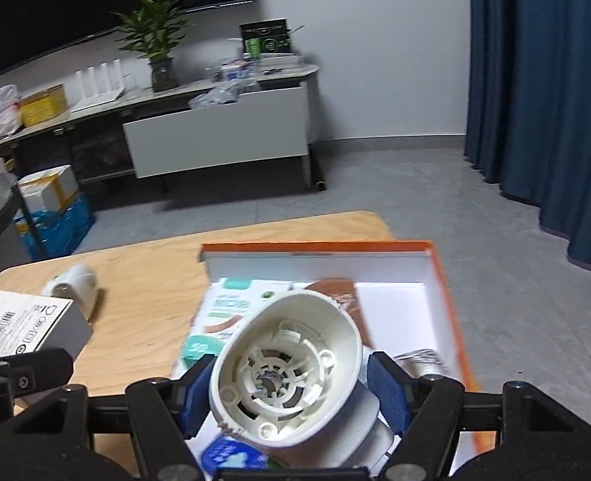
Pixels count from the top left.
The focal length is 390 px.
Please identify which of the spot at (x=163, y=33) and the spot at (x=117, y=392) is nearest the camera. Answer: the spot at (x=117, y=392)
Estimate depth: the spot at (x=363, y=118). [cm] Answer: 165.7 cm
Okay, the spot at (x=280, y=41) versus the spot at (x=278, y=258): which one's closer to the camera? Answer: the spot at (x=278, y=258)
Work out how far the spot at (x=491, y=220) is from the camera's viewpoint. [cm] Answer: 118.8 cm
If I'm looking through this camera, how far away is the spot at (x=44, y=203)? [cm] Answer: 112.2 cm
